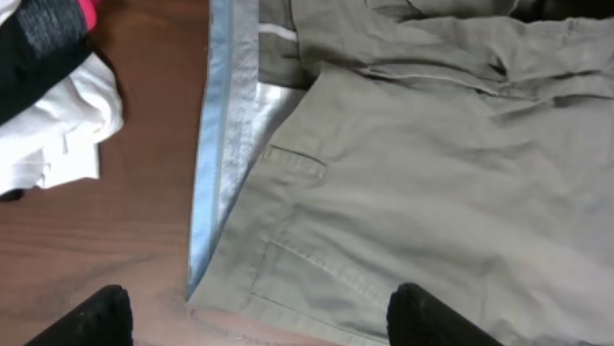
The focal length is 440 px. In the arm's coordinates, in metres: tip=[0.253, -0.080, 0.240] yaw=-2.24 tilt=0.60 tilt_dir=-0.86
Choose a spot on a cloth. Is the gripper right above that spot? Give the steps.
Cloth: at (474, 166)
Where the gripper would land: (219, 235)
Gap right in the picture ≈ 0.215 m
Gap up in the picture ≈ 0.058 m
Picture right, in the arm's axes = (cos(yaw), sin(yaw)) = (cos(-2.24), sin(-2.24)) = (-0.620, -0.784)
Picture up, in the arm's axes = (-sin(yaw), cos(yaw)) = (0.784, -0.620)
Move = gap right × picture right + gap up × picture up = 0.215 × (-0.620, -0.784) + 0.058 × (0.784, -0.620) = (-0.088, -0.205) m
New position = tip + move = (0.253, -0.080) + (-0.088, -0.205) = (0.165, -0.285) m
Length of the move = √((-0.088)² + (-0.205)²) = 0.223 m
Lined up (within 0.02 m)? 0.223 ≥ 0.02, so no
